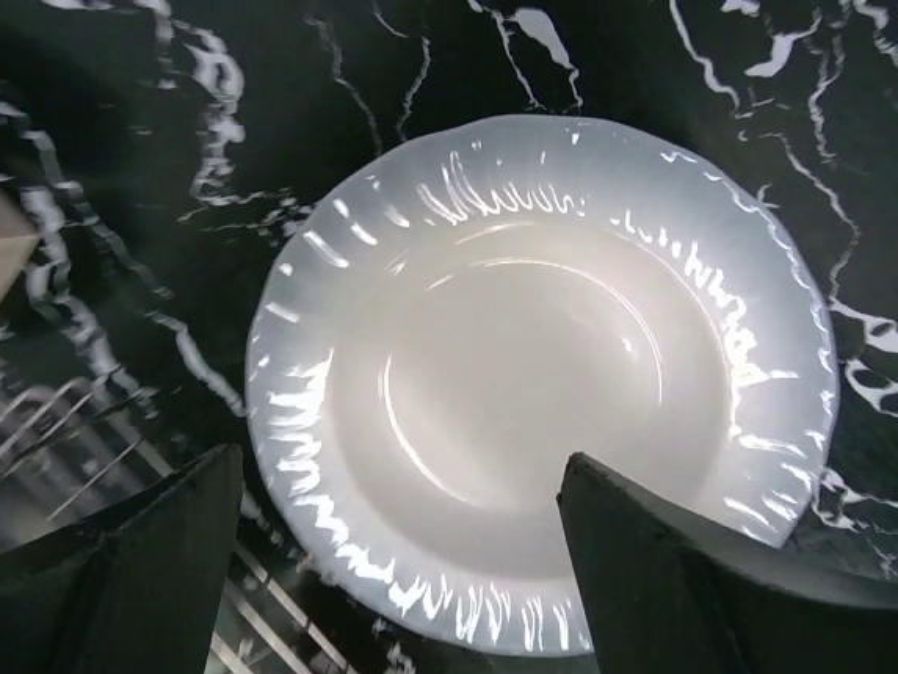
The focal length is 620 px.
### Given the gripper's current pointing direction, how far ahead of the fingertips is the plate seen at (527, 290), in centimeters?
Approximately 10.1 centimeters.

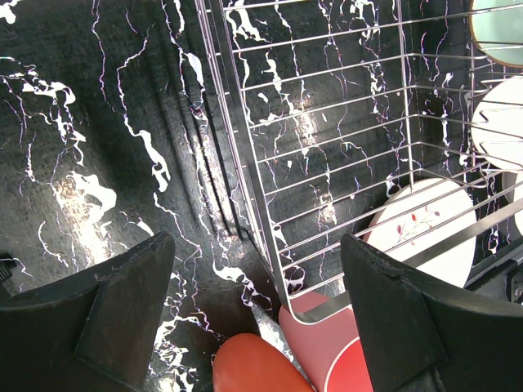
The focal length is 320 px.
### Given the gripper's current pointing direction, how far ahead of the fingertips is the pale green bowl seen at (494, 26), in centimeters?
Approximately 27.7 centimeters.

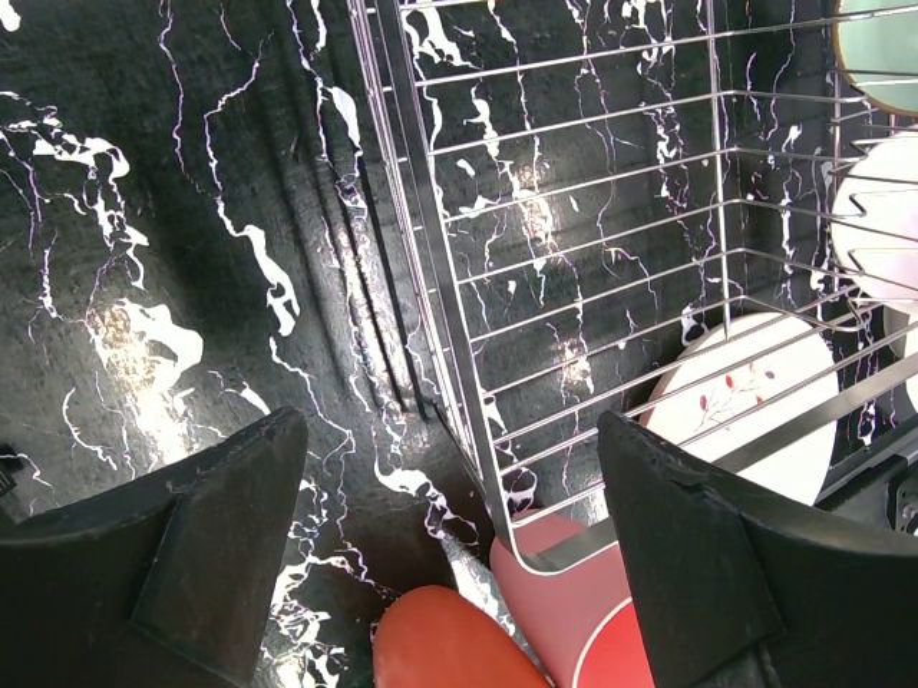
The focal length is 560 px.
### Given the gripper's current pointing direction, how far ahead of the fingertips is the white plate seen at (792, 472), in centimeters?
Approximately 12.9 centimeters.

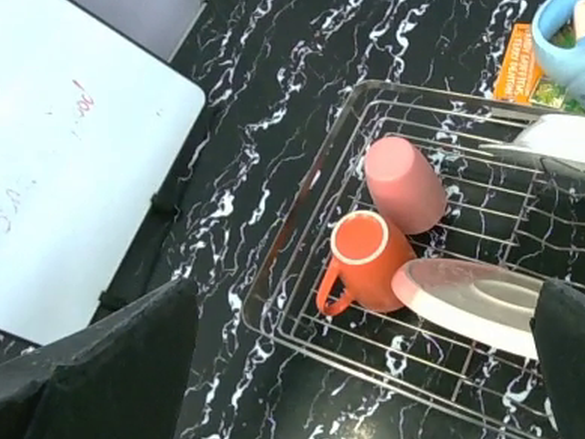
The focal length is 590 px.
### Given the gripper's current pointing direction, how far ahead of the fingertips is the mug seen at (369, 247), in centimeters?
Approximately 25.6 centimeters.

